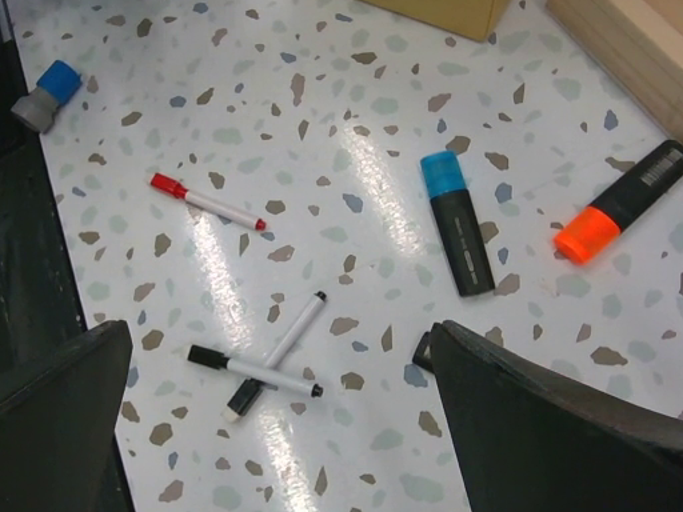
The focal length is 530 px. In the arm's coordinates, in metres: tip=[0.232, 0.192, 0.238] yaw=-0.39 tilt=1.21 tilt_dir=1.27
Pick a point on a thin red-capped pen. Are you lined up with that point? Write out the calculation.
Thin red-capped pen: pixel (206, 203)
Going straight down, the gripper lands at: (356, 398)
Offset right in the picture ≈ -0.113 m
Offset up in the picture ≈ 0.153 m
Picture right, in the arm's axes = (cos(yaw), sin(yaw)) = (cos(-0.39), sin(-0.39)) = (0.925, -0.380)
Picture up, in the arm's axes = (-sin(yaw), cos(yaw)) = (0.380, 0.925)
Move = offset right × picture right + offset up × picture up = -0.113 × (0.925, -0.380) + 0.153 × (0.380, 0.925) = (-0.046, 0.184) m
Goal = tip + move = (0.232, 0.192) + (-0.046, 0.184) = (0.186, 0.376) m
Length of the move = √((-0.046)² + 0.184²) = 0.190 m
Lined up (within 0.02 m)? 0.190 ≥ 0.02, so no
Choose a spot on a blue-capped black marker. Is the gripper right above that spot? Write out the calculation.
Blue-capped black marker: pixel (456, 220)
Going straight down, the gripper lands at: (356, 398)
Offset right in the picture ≈ 0.075 m
Offset up in the picture ≈ 0.116 m
Picture right, in the arm's axes = (cos(yaw), sin(yaw)) = (cos(-0.39), sin(-0.39)) = (0.925, -0.380)
Picture up, in the arm's axes = (-sin(yaw), cos(yaw)) = (0.380, 0.925)
Move = offset right × picture right + offset up × picture up = 0.075 × (0.925, -0.380) + 0.116 × (0.380, 0.925) = (0.113, 0.079) m
Goal = tip + move = (0.232, 0.192) + (0.113, 0.079) = (0.345, 0.271) m
Length of the move = √(0.113² + 0.079²) = 0.138 m
Lined up (within 0.02 m)? 0.138 ≥ 0.02, so no
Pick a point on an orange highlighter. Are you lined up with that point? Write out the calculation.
Orange highlighter: pixel (619, 203)
Going straight down, the gripper lands at: (356, 398)
Offset right in the picture ≈ 0.179 m
Offset up in the picture ≈ 0.119 m
Picture right, in the arm's axes = (cos(yaw), sin(yaw)) = (cos(-0.39), sin(-0.39)) = (0.925, -0.380)
Picture up, in the arm's axes = (-sin(yaw), cos(yaw)) = (0.380, 0.925)
Move = offset right × picture right + offset up × picture up = 0.179 × (0.925, -0.380) + 0.119 × (0.380, 0.925) = (0.211, 0.042) m
Goal = tip + move = (0.232, 0.192) + (0.211, 0.042) = (0.443, 0.234) m
Length of the move = √(0.211² + 0.042²) = 0.215 m
Lined up (within 0.02 m)? 0.215 ≥ 0.02, so no
